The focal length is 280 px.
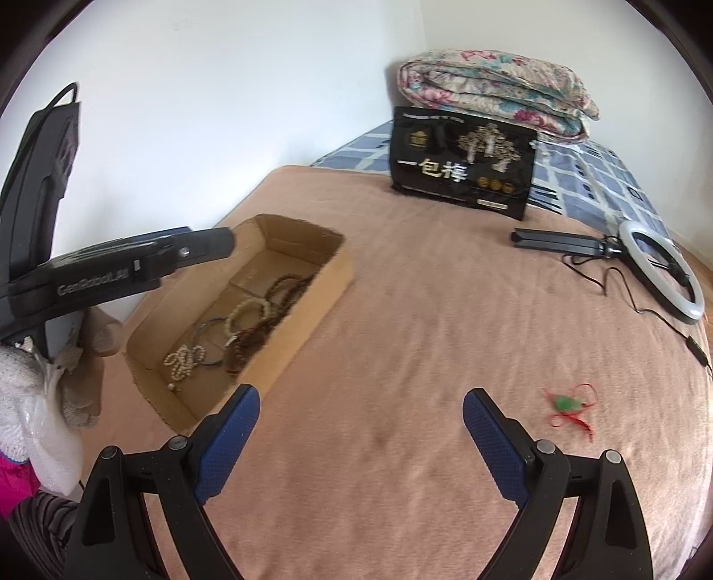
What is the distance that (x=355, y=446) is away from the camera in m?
0.213

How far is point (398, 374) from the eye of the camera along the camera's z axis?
250 millimetres

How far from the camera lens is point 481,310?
280 millimetres

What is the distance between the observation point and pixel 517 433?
7.3cm

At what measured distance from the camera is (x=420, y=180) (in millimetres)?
405

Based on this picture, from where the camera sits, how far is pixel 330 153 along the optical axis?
2.254ft

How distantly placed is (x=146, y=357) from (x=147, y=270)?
260mm

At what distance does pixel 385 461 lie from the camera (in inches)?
7.92

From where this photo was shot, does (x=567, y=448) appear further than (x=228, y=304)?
No

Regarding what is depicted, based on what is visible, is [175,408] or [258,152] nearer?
[175,408]

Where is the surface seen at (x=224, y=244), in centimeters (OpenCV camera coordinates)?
(-8.0, -3.9, 14.7)

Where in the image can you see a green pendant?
(567,404)

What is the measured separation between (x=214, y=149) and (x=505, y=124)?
513mm

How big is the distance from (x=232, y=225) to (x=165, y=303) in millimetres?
238

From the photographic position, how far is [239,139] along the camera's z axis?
452mm

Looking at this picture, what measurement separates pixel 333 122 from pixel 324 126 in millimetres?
43

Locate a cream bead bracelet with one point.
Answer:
(247, 315)

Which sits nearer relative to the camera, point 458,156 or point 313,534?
point 313,534

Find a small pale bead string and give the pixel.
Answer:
(183, 362)

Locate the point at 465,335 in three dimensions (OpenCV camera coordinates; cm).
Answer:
(10.8, 2.6, 26.4)
